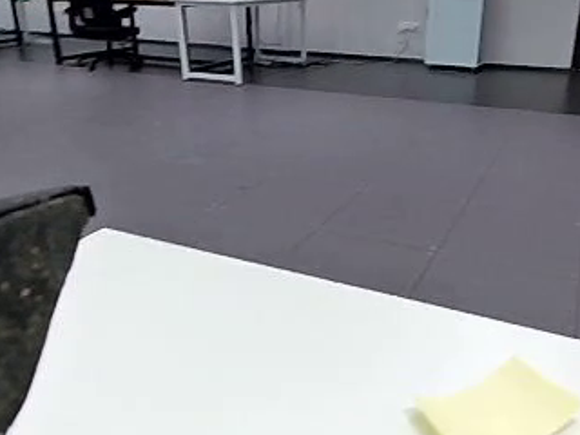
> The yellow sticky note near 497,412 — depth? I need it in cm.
29.7 centimetres.
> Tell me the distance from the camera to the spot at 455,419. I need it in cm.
29.6 centimetres.
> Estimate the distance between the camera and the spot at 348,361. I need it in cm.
35.4 centimetres.
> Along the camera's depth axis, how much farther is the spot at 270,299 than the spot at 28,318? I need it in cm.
34.1 centimetres.
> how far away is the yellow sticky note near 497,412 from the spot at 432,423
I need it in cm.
3.8 centimetres.
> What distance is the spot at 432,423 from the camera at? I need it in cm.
29.5 centimetres.
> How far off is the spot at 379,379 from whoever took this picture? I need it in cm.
33.4 centimetres.
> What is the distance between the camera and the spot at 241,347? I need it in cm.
37.9 centimetres.
